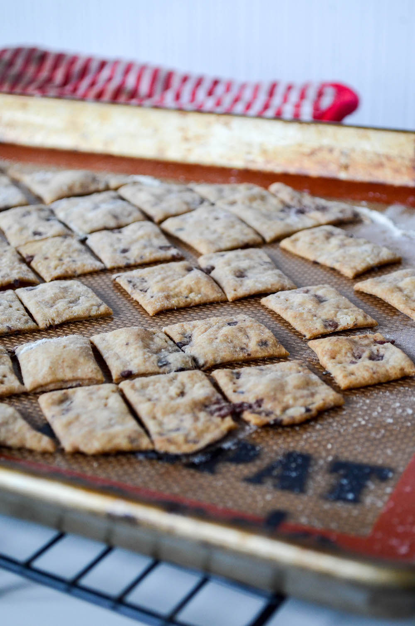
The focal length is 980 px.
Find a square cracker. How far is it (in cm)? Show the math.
Pixel: (277, 393)
Opposite edges: (218, 384), (343, 401)
Span in pixels = sqrt((343 - 218)**2 + (401 - 384)**2) = 126 px
Physical span ~ 4.6 cm
Depth = focal length * physical span / span in pixels = 980 * 4.6 / 126 = 35.8 cm
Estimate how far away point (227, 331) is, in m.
0.392
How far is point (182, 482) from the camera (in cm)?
32.2
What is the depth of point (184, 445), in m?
0.333
